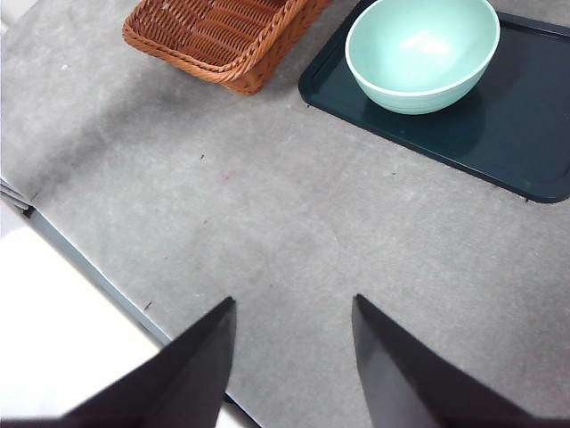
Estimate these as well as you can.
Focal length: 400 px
the bowl at (x=420, y=53) depth ... 0.382 metres
the basket at (x=223, y=37) vs the point at (x=351, y=197) closest ... the point at (x=351, y=197)
the tray at (x=499, y=134)–the point at (x=319, y=101) distance ... 0.166 metres
line length the bowl at (x=420, y=53) to the point at (x=334, y=195) ... 0.161 metres
